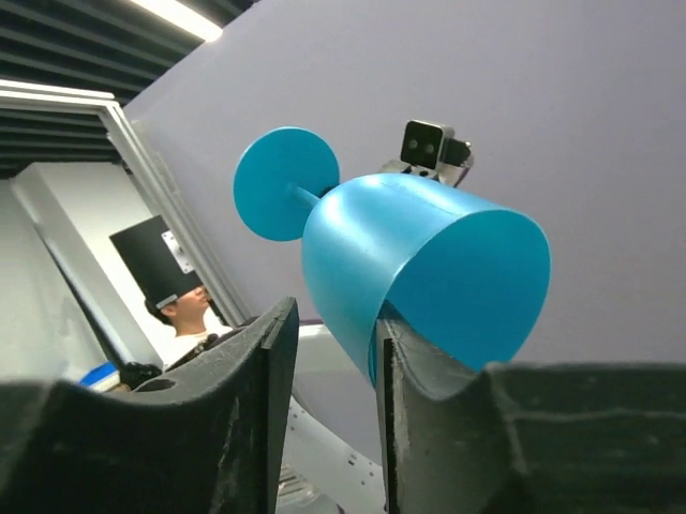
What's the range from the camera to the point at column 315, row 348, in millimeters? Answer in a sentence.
Seen from the camera, the point at column 315, row 348 lies at a depth of 462 millimeters.
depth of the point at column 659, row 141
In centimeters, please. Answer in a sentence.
The camera sees the point at column 659, row 141 at a depth of 59.2 centimeters.
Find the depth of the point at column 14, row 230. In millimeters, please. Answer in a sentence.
Seen from the camera, the point at column 14, row 230 lies at a depth of 2979 millimeters.
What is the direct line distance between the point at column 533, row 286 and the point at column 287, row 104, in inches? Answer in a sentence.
distance from the point at column 533, row 286 to the point at column 287, row 104 is roughly 26.3 inches
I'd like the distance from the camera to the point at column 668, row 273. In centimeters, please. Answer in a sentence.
From where the picture was taken, the point at column 668, row 273 is about 62.6 centimeters away.
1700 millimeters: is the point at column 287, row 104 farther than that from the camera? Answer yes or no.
no
